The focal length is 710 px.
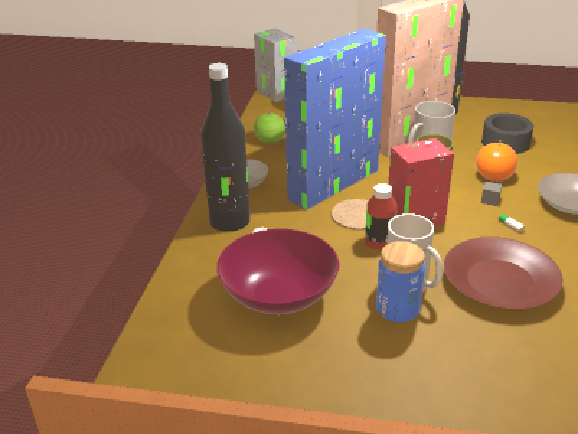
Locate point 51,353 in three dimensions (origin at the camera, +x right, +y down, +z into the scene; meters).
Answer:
(-0.682, 0.392, 2.041)

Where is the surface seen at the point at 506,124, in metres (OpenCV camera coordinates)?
(0.487, -0.207, 1.570)

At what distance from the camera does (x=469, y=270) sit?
117.3 centimetres

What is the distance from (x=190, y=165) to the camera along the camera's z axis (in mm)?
2946

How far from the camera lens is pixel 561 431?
0.90 meters

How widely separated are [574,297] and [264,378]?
1.690ft

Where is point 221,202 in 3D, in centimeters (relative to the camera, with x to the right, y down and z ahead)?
(-12.0, -2.6, 125.4)

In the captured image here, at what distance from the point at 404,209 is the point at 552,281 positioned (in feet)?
0.90

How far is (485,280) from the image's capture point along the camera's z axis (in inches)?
45.29

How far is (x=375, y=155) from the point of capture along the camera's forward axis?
1433 millimetres

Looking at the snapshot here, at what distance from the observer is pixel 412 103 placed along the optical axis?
148.0 centimetres

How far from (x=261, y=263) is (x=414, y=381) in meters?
0.33

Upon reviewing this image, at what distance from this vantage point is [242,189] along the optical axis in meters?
1.25

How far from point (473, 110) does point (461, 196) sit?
1.330 feet

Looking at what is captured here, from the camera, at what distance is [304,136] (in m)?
1.26

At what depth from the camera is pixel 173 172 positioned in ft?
9.51
